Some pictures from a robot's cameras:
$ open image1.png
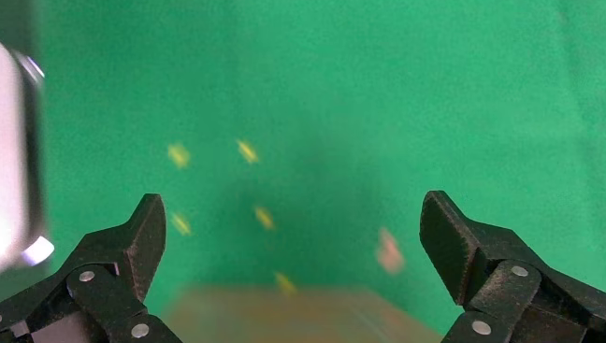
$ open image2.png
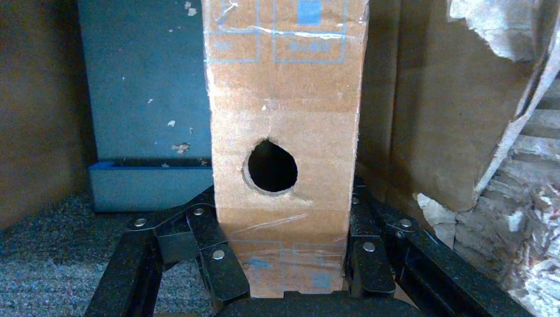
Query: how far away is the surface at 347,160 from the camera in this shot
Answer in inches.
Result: The z-distance from the camera to the surface at 347,160 is 3.8 inches.
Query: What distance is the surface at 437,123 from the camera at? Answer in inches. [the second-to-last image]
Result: The surface at 437,123 appears at a camera distance of 15.0 inches.
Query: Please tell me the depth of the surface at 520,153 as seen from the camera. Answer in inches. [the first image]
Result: The distance between the lens and the surface at 520,153 is 15.3 inches.
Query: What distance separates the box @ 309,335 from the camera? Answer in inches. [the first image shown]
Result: The estimated depth of the box @ 309,335 from the camera is 13.5 inches.
